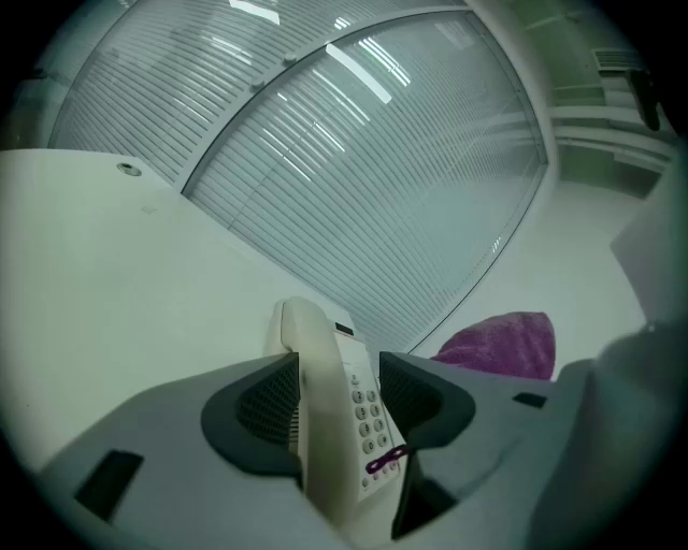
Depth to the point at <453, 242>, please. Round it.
58 cm

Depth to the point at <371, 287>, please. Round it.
57 cm

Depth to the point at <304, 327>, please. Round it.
15 cm

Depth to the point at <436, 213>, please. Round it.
51 cm

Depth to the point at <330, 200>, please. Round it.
42 cm

